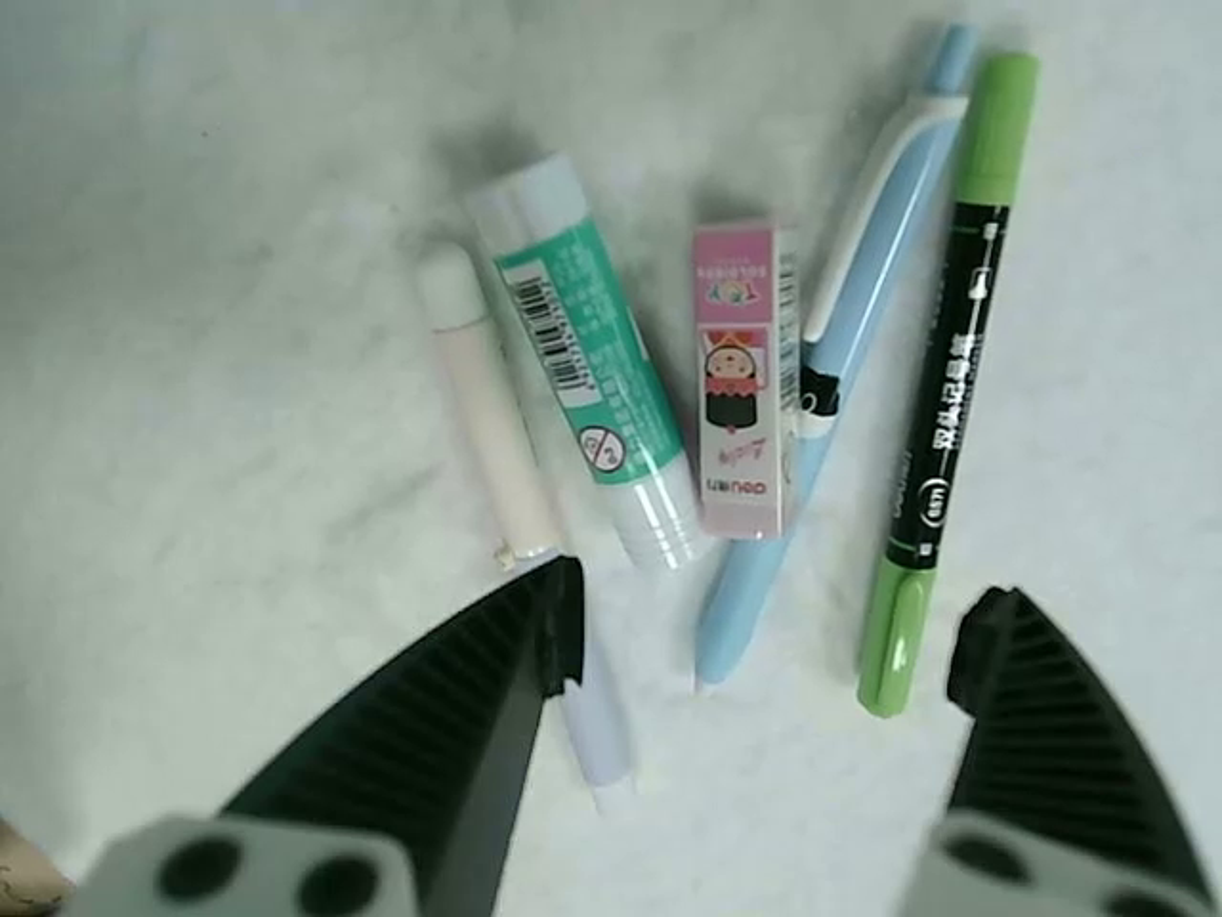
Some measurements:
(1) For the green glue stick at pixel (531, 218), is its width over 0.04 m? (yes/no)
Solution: No.
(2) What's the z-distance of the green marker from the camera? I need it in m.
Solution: 0.153 m.
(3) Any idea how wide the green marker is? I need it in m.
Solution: 0.010 m.
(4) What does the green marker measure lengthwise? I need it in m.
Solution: 0.137 m.
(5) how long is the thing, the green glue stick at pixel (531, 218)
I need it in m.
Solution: 0.078 m.
